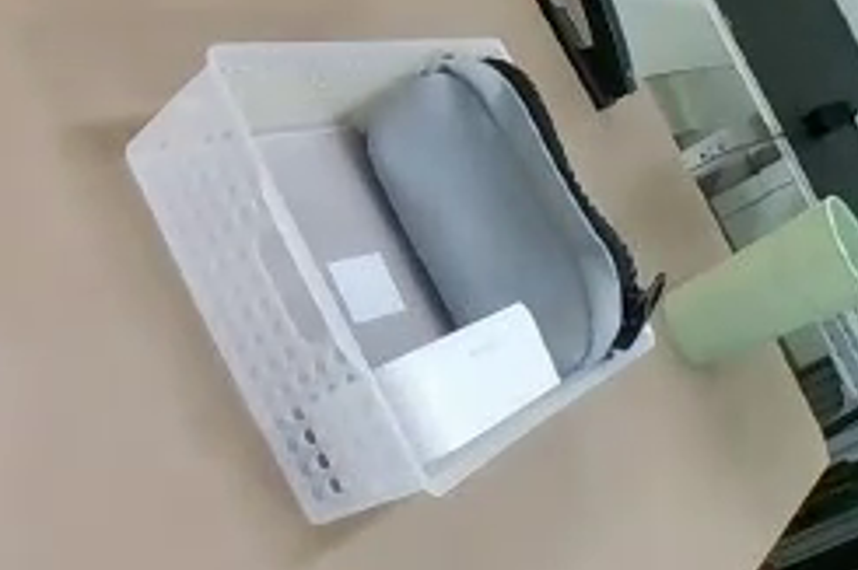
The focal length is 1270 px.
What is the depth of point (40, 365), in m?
0.459
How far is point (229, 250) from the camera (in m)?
0.532
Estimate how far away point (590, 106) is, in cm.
104.5
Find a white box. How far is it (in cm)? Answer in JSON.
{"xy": [250, 169], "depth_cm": 51.0}
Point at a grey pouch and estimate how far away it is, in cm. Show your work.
Location: (499, 222)
Edges: (413, 78), (594, 361)
Apparent size = sqrt((594 - 413)^2 + (361 - 78)^2) = 336 px
True size ≈ 18.6 cm
Depth = focal length * true size / apparent size = 1270 * 18.6 / 336 = 70.3 cm
